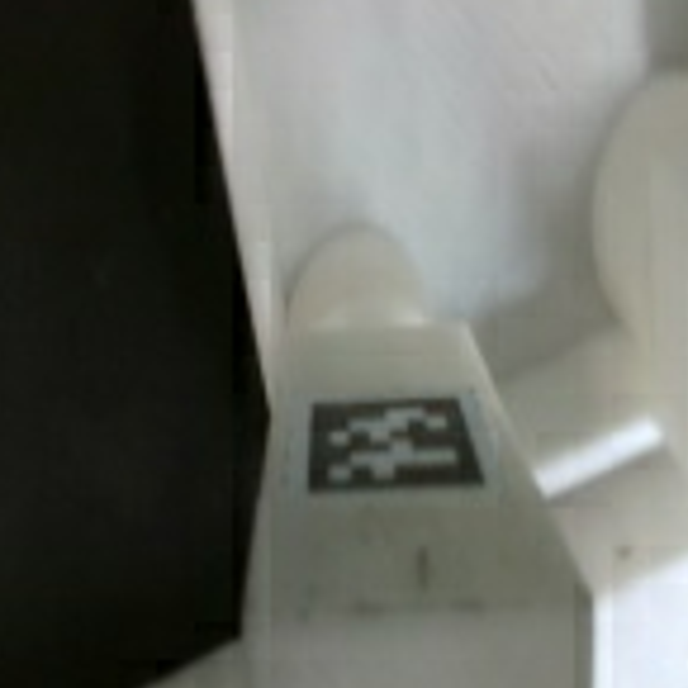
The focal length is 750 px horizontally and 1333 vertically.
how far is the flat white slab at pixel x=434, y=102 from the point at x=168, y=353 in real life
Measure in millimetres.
Around 62 millimeters, point to point.
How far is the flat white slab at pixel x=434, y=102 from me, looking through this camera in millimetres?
Looks like 150 millimeters.
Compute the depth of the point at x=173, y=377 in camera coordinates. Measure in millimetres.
Looks like 159 millimeters.
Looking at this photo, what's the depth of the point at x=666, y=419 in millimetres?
Roughly 136 millimeters.
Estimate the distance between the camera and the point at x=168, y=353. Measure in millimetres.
Maybe 158 millimeters.
